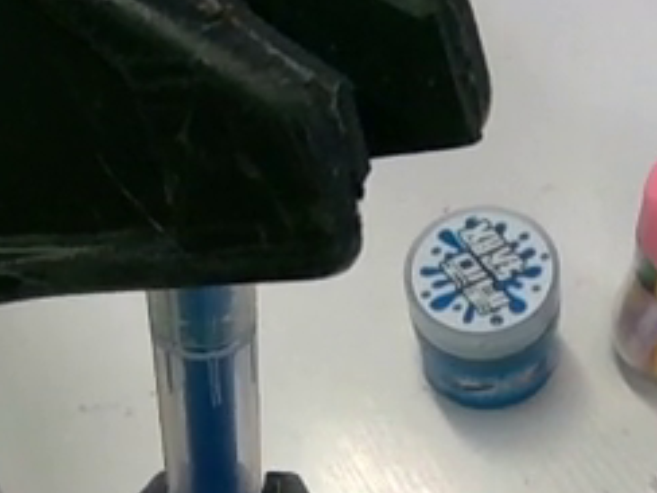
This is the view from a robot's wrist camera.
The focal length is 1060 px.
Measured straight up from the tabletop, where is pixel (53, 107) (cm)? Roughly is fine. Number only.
39
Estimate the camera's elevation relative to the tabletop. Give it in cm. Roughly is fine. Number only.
45
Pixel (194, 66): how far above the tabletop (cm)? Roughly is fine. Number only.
40
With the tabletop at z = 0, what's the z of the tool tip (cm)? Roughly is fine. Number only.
31
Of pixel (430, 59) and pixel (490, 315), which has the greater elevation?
pixel (430, 59)
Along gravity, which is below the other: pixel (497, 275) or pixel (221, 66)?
pixel (497, 275)
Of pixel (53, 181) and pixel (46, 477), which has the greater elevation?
pixel (53, 181)
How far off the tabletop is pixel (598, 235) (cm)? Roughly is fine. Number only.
0
